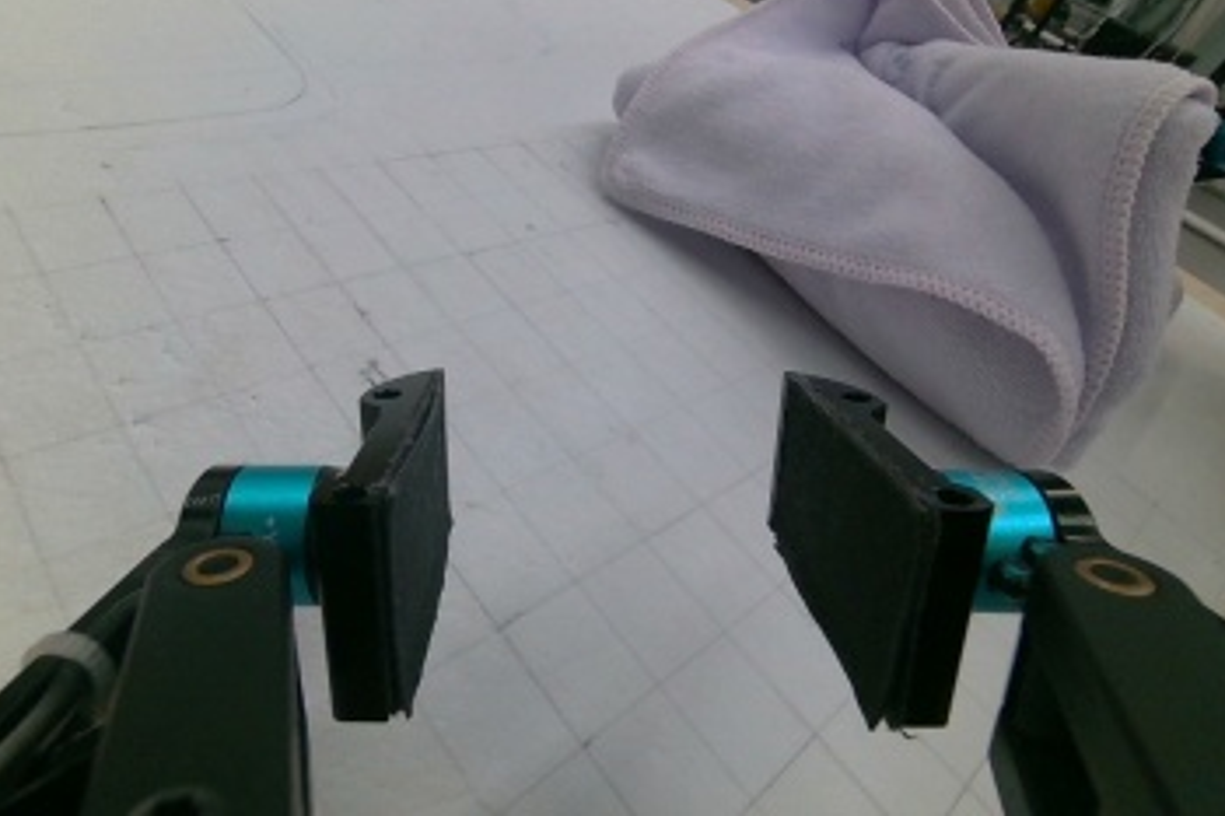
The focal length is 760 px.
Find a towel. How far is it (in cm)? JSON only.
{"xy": [950, 173], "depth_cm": 22.5}
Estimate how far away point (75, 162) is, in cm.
19.4
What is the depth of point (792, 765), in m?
0.14
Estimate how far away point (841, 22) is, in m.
0.29
